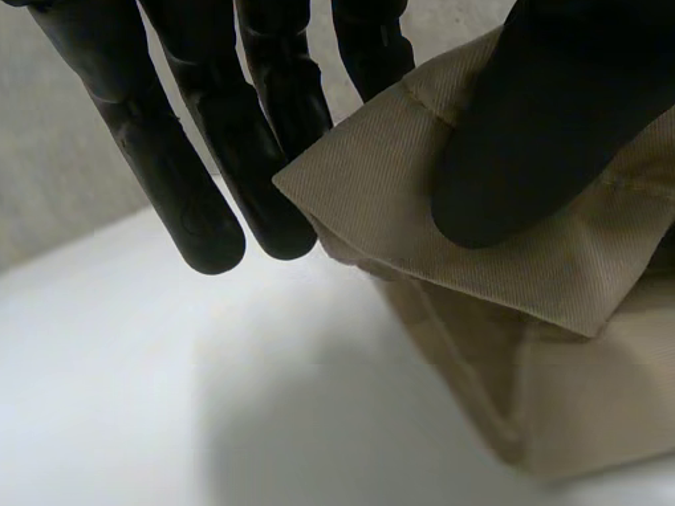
Can you tell how far the surface at column 82, row 88 is from the camera?
A. 0.366 m
B. 0.558 m
B

In three-dimensional space, how far apart are the surface at column 25, row 247 and the surface at column 82, row 88?
A. 0.191 m
B. 0.109 m
A

How far away from the viewer does the surface at column 25, row 247 sit?
A. 0.179 m
B. 1.083 m
C. 0.594 m
D. 0.326 m
C

how far between the surface at column 1, row 281 and the surface at column 16, row 232
A. 0.030 m
B. 0.062 m
B

From the surface at column 106, row 183, how far is the surface at column 175, row 88?
A. 0.133 m
B. 0.088 m
C. 0.058 m
D. 0.201 m
A

At what distance from the camera does the surface at column 1, row 64 appear?
A. 0.220 m
B. 0.533 m
C. 0.142 m
D. 0.343 m
B

Estimate how far from the lens the surface at column 16, row 232 is.
A. 0.309 m
B. 0.587 m
B

In this picture, how far from the camera is the surface at column 175, row 88?
A. 2.479 m
B. 1.192 m
C. 0.573 m
D. 5.156 m
C

